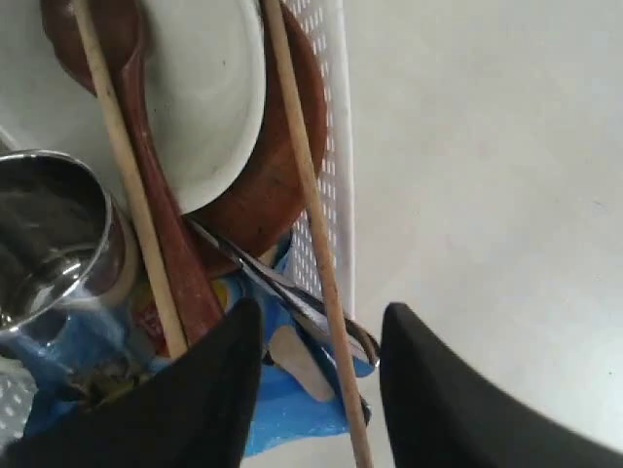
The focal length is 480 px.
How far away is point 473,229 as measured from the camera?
11.93 inches

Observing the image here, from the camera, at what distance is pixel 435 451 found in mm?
73

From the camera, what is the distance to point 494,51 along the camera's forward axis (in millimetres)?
280

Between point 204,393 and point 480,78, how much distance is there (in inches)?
10.29

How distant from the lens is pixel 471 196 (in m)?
0.298

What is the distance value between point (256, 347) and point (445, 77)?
0.222 metres

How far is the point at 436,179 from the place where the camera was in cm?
29.0

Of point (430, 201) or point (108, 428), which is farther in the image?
point (430, 201)

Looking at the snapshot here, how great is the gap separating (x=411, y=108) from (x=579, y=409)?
0.257 meters

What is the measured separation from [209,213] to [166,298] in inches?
2.16

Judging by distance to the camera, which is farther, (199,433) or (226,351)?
(226,351)

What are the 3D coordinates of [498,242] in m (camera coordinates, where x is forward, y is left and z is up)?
(0.309, -0.121, -0.017)

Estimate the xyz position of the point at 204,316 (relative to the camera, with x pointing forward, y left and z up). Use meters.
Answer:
(0.155, 0.034, -0.033)

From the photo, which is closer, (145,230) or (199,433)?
(199,433)

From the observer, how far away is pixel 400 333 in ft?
0.322

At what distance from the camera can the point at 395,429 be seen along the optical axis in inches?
4.01

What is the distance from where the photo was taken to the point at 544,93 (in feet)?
0.960
